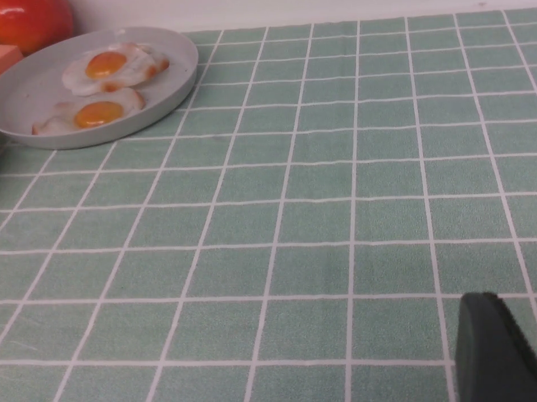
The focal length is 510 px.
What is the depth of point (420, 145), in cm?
37.9
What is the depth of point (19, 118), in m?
0.449
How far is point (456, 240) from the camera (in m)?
0.309
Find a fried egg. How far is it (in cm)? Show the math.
Position in the image: (125, 64)
Opposite edges: (63, 82), (163, 54)
Size in pixels = sqrt((163 - 63)^2 + (82 - 54)^2) = 104 px
True size: about 9.6 cm
Distance from the camera = focal length * true size / size in pixels = 510 * 9.6 / 104 = 47.1 cm
